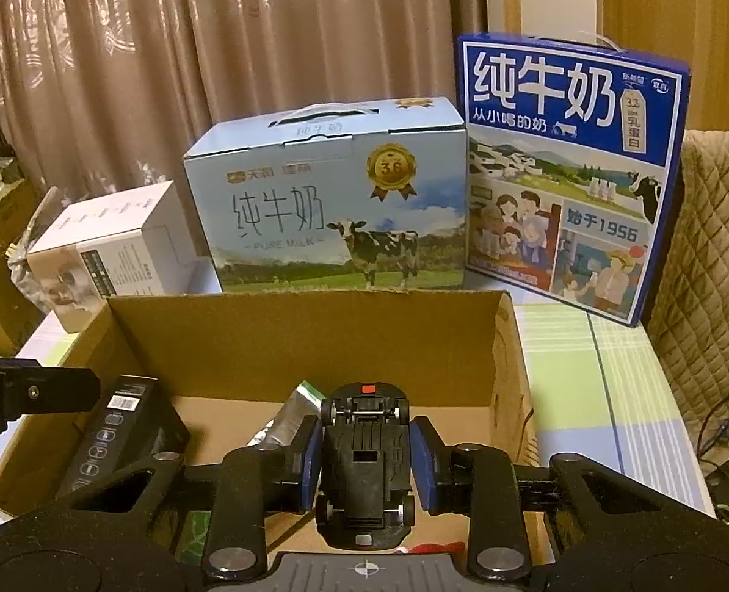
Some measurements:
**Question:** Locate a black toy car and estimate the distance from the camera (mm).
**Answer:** (364, 475), 114 millimetres

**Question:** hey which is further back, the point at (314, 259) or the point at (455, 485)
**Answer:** The point at (314, 259).

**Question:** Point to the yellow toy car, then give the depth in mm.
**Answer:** I don't see a yellow toy car.

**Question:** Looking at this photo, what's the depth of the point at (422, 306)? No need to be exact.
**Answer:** Maybe 325 millimetres.

